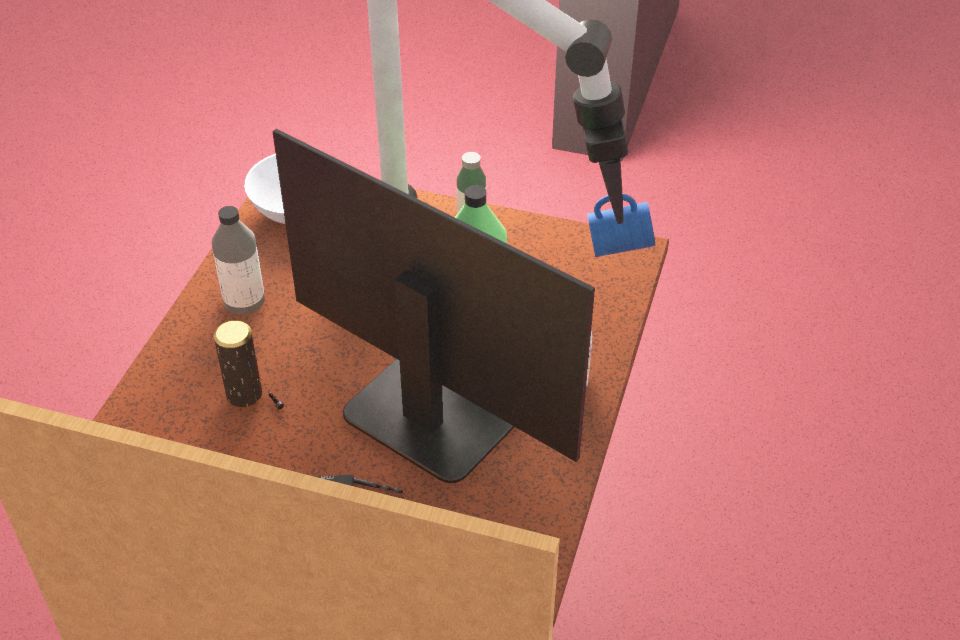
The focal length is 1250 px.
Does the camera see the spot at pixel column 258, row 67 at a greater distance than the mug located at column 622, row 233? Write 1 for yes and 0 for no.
1
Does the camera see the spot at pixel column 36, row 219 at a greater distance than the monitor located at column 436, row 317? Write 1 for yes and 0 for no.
1
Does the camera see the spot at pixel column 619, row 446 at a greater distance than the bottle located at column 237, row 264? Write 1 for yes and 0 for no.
1
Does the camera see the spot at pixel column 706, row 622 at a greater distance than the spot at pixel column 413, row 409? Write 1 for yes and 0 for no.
1
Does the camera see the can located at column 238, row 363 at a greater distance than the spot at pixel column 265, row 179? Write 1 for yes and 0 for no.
0
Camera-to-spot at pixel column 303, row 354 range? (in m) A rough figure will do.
1.9 meters
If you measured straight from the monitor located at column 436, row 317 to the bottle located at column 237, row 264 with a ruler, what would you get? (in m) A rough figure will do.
0.4 meters
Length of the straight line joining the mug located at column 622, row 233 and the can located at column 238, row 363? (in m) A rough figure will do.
0.6 meters
